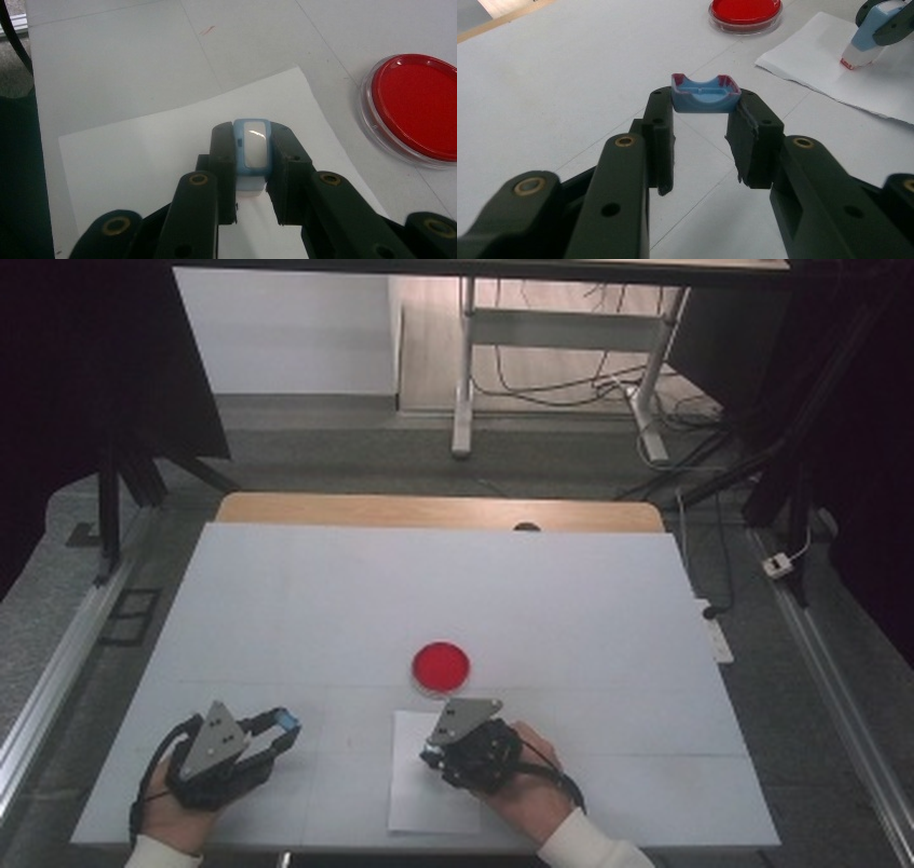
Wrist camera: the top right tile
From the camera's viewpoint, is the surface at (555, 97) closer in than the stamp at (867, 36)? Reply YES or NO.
NO
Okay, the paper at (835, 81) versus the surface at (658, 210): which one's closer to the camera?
the surface at (658, 210)
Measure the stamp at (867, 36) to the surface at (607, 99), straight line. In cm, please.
around 21.7 cm
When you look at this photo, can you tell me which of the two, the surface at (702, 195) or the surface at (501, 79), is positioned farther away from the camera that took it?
the surface at (501, 79)
